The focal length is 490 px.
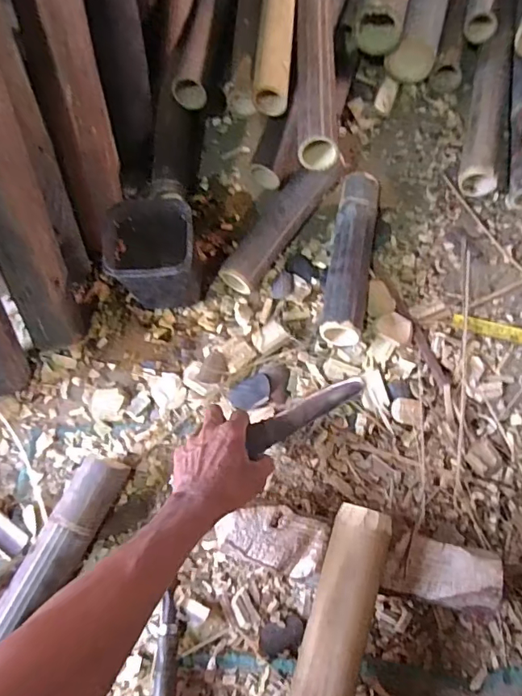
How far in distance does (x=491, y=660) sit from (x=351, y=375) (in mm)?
380

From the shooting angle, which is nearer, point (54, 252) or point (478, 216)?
point (54, 252)

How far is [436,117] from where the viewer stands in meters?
0.835

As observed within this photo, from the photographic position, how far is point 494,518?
0.581 metres

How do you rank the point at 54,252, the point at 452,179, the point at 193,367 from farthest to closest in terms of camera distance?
the point at 452,179 > the point at 193,367 > the point at 54,252

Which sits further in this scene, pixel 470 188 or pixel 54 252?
pixel 470 188

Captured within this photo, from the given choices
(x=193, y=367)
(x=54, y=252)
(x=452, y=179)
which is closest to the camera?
(x=54, y=252)

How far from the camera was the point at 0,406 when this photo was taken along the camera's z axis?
0.689 metres

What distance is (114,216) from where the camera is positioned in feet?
2.215

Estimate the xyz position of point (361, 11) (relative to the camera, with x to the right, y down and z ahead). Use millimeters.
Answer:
(155, -505, 764)

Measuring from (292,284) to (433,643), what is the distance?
504 millimetres

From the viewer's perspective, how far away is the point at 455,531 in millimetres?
584

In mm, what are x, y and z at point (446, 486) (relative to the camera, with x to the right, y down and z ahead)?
(238, 179, 602)

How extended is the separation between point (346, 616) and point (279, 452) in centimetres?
22.2

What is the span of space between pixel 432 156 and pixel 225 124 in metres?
0.355

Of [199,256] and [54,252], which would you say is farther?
[199,256]

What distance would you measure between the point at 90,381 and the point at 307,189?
423 mm

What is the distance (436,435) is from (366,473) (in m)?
0.108

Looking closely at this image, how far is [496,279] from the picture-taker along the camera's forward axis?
28.39 inches

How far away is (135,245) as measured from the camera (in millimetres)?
680

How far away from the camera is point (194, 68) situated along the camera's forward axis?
74.3 cm

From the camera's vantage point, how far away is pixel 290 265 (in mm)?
745

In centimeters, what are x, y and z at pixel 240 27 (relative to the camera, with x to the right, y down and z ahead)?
(-2.6, -45.4, 73.2)
